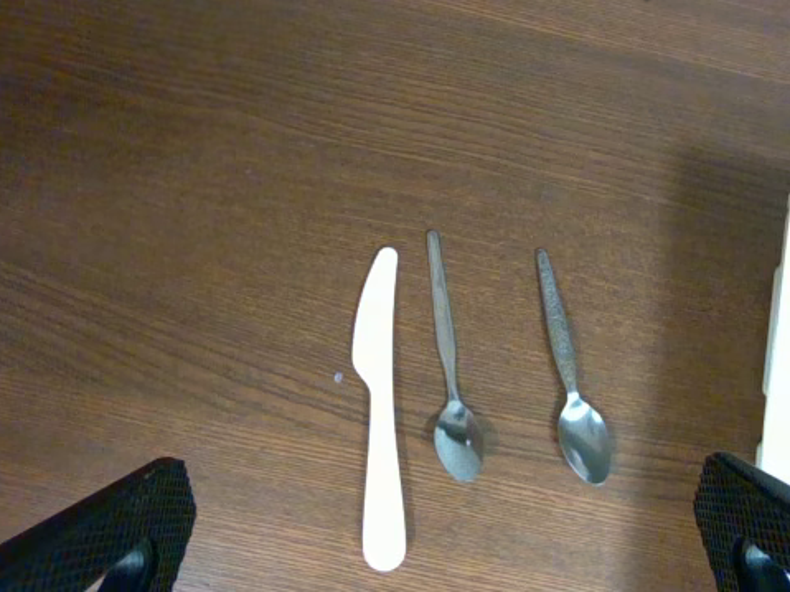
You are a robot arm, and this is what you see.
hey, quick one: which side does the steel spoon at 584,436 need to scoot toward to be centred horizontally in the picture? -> left
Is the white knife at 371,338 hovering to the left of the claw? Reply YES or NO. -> YES
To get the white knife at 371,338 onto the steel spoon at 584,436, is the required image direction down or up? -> down
